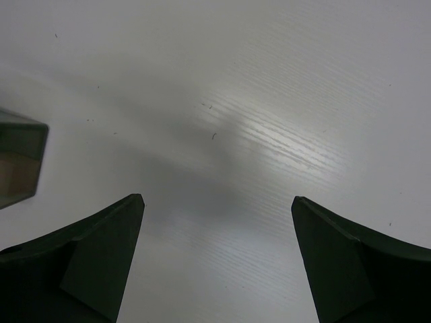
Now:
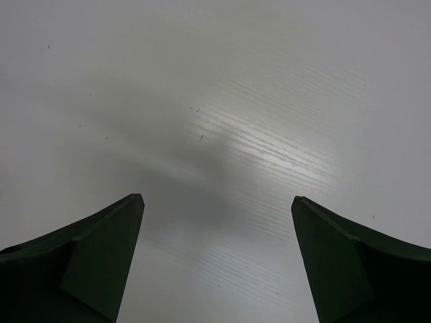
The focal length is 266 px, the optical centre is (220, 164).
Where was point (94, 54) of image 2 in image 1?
[103, 45]
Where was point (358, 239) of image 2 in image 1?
on the gripper
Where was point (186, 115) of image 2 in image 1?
[198, 112]
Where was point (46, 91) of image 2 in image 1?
[52, 83]
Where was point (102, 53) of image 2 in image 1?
[111, 43]
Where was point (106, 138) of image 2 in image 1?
[114, 133]
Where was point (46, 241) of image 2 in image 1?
on the gripper
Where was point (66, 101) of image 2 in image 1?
[73, 93]
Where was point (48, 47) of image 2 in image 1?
[55, 35]
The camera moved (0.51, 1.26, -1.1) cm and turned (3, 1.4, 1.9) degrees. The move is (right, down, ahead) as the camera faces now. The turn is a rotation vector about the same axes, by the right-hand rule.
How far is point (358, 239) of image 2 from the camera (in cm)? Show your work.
In image 1: it moves with the camera, so can't triangulate
Depth ≈ 8.4 cm
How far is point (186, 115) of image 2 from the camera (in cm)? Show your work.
In image 1: (198, 112)
Lens distortion: small
With the camera's turn undone = (198, 112) rotated by (-3, -1.4, -1.9) degrees = (190, 127)
Parallax in y = 127 - 115 = 12 px
Pixels from centre = 127 - 164 = -37 px
Depth = (focal length × move down - pixels from centre × move ahead) / parallax = (266 × 1.26 - (-37) × (-1.1)) / 12 = (335.16 - 40.7) / 12 = 294.46 / 12 = 24.5 cm
